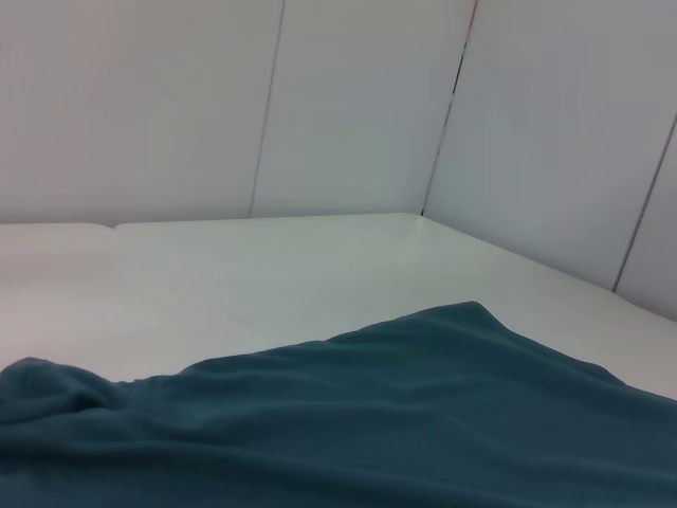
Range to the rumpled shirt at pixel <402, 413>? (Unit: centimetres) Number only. 47.7
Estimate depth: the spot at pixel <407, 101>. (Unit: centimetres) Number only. 109.6
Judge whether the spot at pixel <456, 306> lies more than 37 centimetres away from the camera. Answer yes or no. Yes.
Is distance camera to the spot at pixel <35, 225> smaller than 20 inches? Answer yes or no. No.
